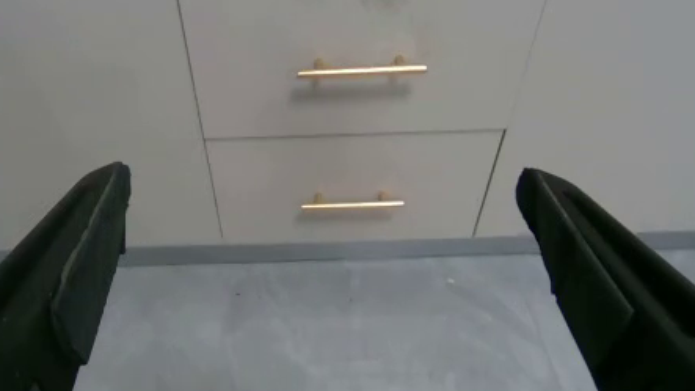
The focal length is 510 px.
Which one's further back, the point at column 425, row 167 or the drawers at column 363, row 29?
the point at column 425, row 167
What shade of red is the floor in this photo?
The floor is grey, not red.
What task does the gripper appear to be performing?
Approaching drawers, possibly to open one
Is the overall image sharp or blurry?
Blurry
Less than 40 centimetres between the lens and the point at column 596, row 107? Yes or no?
no
